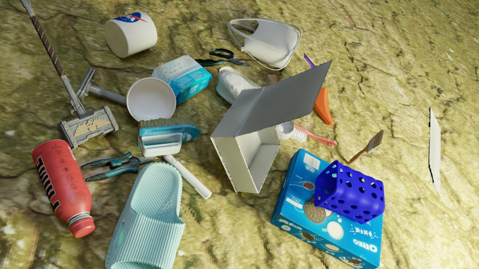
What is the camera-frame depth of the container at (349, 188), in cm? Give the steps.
Edges: (316, 179), (385, 206)
Physical size parallel to the image plane ≈ 15.4 cm
Size in pixels = √((385 − 316)² + (206 − 179)²) = 74 px
Focal length ≈ 340 px
Distance from the camera = focal length × physical size ÷ size in pixels = 340 × 15.4 ÷ 74 = 70.8 cm
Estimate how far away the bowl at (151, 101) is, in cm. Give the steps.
Edges: (126, 99), (176, 99)
Physical size parallel to the image plane ≈ 10.9 cm
Size in pixels = 176 − 126 = 50 px
Distance from the camera = focal length × physical size ÷ size in pixels = 340 × 10.9 ÷ 50 = 74.1 cm
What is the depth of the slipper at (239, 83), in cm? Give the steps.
Edges: (217, 74), (293, 129)
Physical size parallel to the image plane ≈ 23.3 cm
Size in pixels = √((293 − 217)² + (129 − 74)²) = 94 px
Distance from the camera = focal length × physical size ÷ size in pixels = 340 × 23.3 ÷ 94 = 84.3 cm
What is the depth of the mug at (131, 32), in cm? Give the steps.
Edges: (107, 43), (154, 24)
Physical size parallel to the image plane ≈ 12.7 cm
Size in pixels = √((154 − 107)² + (43 − 24)²) = 51 px
Distance from the camera = focal length × physical size ÷ size in pixels = 340 × 12.7 ÷ 51 = 84.7 cm
